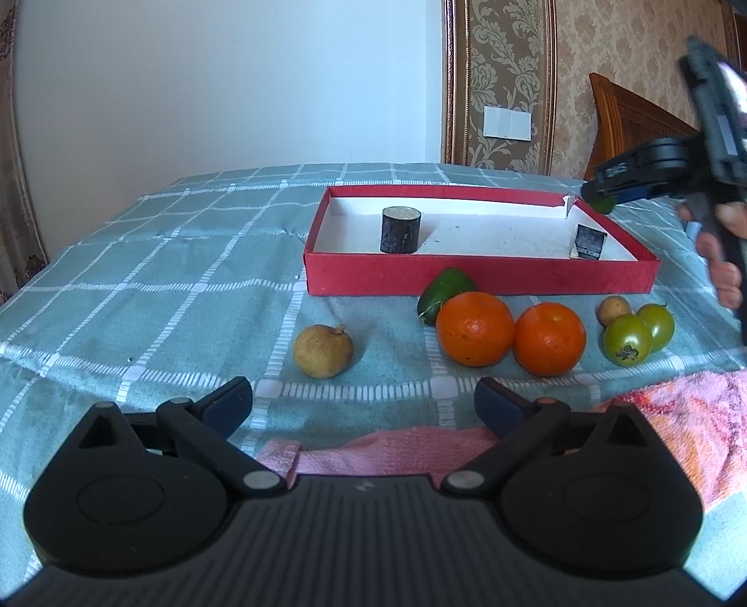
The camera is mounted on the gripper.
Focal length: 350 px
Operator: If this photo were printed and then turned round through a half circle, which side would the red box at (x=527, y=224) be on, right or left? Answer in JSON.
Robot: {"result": "left"}
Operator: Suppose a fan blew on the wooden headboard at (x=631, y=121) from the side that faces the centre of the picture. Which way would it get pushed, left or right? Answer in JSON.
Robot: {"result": "right"}
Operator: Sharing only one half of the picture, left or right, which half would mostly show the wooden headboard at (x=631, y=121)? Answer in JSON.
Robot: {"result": "right"}
